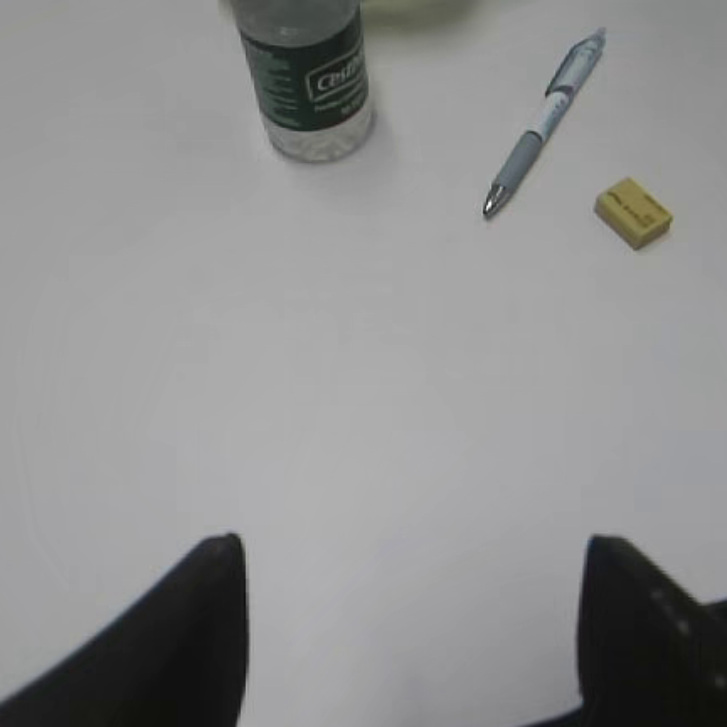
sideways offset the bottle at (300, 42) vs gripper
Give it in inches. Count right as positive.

-1.8

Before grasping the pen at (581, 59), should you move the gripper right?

yep

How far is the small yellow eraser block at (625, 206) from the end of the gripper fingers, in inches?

12.8

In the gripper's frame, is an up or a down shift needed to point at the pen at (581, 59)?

up

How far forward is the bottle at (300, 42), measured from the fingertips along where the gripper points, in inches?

11.8

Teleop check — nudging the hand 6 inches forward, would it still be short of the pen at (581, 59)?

yep

